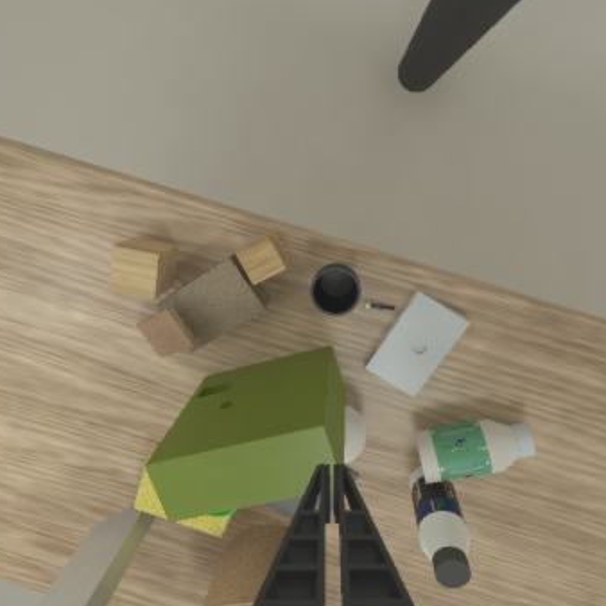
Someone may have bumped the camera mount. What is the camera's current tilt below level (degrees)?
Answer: 70
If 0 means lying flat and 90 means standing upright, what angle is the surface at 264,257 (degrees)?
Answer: 1
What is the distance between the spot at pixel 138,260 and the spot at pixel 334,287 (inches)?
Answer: 7
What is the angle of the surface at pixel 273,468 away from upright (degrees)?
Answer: 90
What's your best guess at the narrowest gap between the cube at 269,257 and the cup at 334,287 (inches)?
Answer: 1
